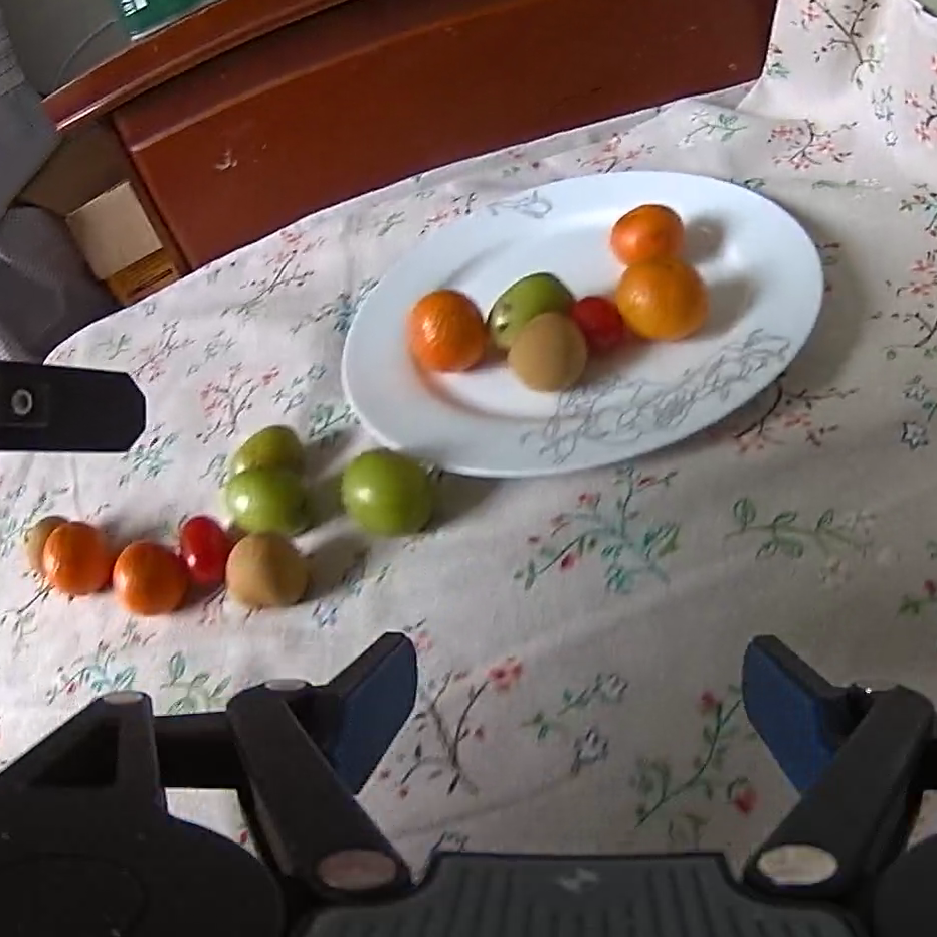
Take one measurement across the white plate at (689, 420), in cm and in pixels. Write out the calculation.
True span ~ 20.2 cm
Opposite edges: (347, 402), (815, 246)
Apparent span = sqrt((815 - 347)**2 + (402 - 246)**2) = 493 px
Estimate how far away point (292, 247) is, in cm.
42.6
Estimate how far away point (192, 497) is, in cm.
30.1
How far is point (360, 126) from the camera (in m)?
0.40
